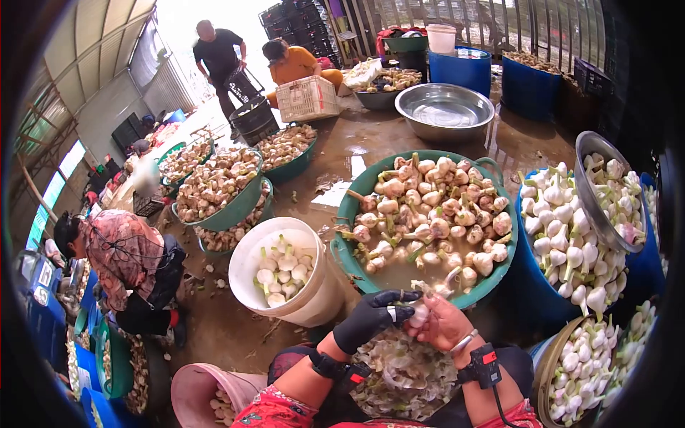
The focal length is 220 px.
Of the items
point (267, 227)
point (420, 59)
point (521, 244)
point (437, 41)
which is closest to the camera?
point (521, 244)

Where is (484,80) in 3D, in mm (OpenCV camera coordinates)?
(1164, -1019, 1271)

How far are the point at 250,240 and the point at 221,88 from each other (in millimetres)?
2064

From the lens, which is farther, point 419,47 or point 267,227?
point 419,47

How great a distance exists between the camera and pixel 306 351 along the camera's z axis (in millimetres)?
364

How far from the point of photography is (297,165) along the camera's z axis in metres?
1.382

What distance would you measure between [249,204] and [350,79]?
1399 mm

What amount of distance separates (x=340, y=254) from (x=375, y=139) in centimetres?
119.5

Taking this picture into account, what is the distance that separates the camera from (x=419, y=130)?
4.125 ft

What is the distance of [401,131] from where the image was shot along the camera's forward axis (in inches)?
57.58

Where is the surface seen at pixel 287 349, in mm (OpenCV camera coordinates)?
(-111, 298, 375)

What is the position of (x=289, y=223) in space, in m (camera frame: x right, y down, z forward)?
(-0.171, 0.056, 0.707)

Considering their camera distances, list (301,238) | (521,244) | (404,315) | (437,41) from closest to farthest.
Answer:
(404,315)
(521,244)
(301,238)
(437,41)

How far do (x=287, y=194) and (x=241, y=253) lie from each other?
64.5 cm

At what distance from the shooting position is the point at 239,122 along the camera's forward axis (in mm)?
1457

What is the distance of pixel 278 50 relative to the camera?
4.406 feet

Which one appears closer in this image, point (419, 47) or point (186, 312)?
point (186, 312)

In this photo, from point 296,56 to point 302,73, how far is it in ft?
0.575

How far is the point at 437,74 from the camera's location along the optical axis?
57.69 inches

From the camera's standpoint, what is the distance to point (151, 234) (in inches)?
31.81

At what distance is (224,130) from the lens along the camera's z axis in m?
2.444

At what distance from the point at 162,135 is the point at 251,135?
629.1cm

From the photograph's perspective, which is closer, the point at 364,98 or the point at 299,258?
the point at 299,258
